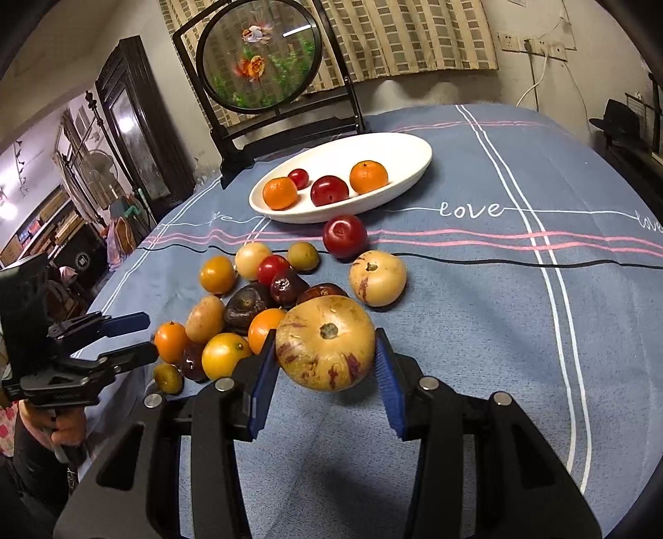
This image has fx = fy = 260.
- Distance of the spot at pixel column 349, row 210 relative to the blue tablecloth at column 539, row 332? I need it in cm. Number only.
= 19.3
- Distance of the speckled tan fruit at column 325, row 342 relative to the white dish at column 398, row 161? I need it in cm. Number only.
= 30.2
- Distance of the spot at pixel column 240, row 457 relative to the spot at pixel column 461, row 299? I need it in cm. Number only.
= 17.8
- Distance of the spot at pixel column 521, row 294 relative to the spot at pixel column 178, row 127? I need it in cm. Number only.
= 187.4
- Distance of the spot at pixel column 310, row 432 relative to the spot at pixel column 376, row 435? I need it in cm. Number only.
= 3.8
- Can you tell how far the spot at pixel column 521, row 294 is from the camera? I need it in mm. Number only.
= 136
